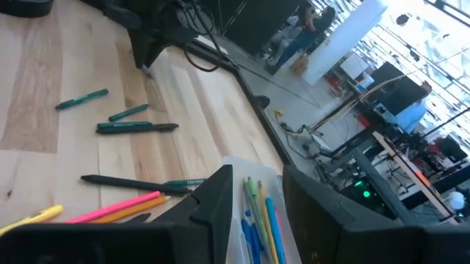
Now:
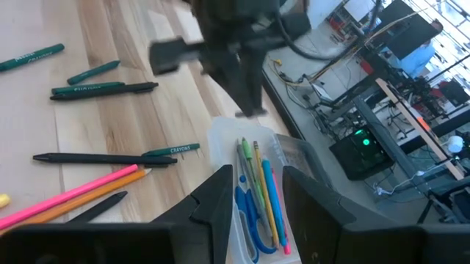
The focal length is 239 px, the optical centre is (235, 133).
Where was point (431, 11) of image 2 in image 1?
[420, 74]
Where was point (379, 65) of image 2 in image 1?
[375, 119]
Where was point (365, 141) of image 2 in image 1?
[365, 193]
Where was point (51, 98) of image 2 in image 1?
[96, 131]
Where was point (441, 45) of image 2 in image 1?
[433, 104]
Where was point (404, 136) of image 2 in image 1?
[405, 191]
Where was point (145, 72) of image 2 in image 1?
[168, 115]
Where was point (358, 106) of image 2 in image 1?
[357, 158]
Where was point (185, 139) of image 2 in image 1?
[199, 174]
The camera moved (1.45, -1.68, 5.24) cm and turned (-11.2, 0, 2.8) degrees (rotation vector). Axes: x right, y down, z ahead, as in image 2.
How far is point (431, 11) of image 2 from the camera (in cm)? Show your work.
In image 1: (420, 74)
Lens distortion: small
With the camera's turn undone = (420, 74) rotated by (11.2, 0, -2.8) degrees = (430, 11)
Shift in x = 430 - 431 = -1 px, too small to triangulate
Estimated depth ≈ 361.4 cm
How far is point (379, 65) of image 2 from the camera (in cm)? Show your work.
In image 1: (375, 119)
Lens distortion: small
With the camera's turn undone = (375, 119) rotated by (11.2, 0, -2.8) degrees = (378, 64)
Shift in x = 378 - 379 = -1 px, too small to triangulate
Estimated depth ≈ 292.2 cm
